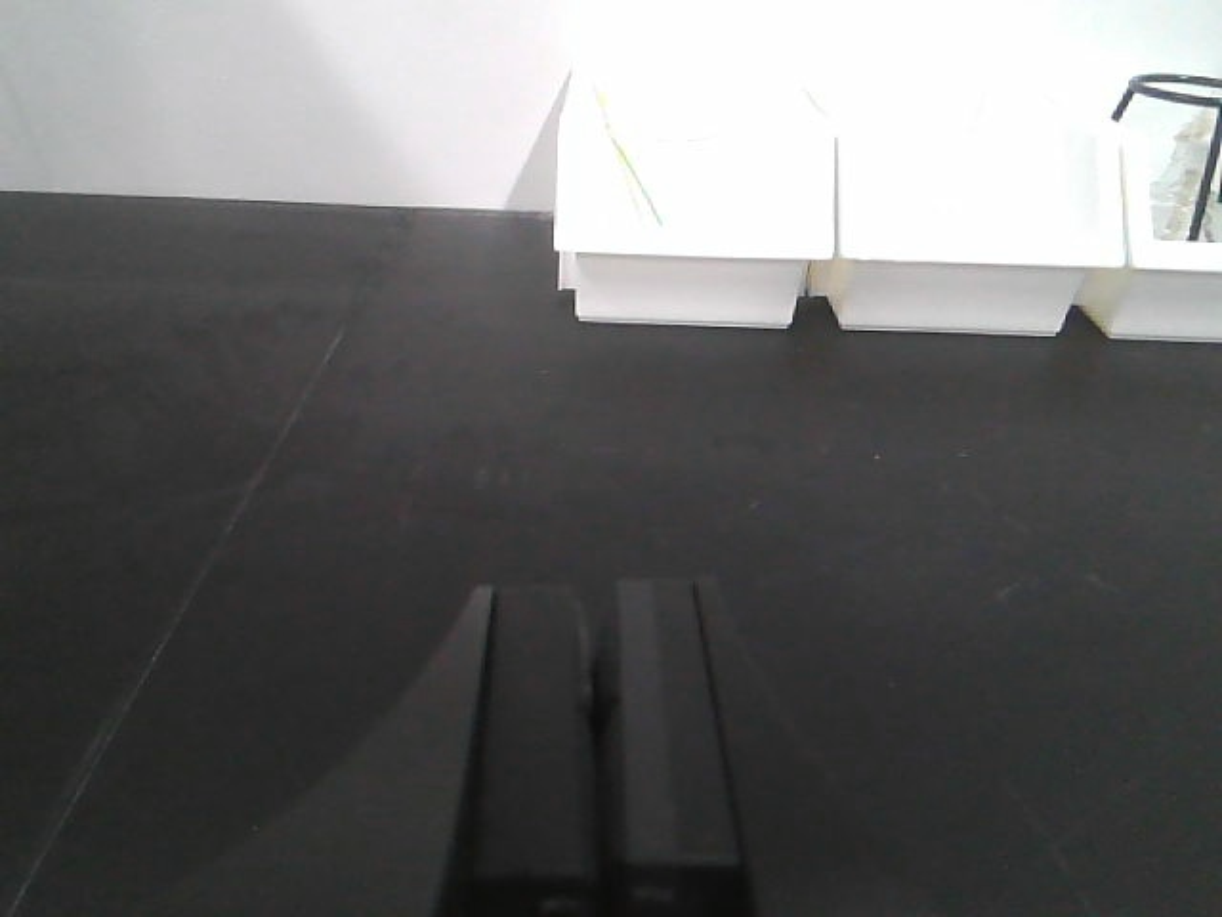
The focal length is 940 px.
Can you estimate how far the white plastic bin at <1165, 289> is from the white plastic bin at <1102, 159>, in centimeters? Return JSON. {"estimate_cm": 8.1}
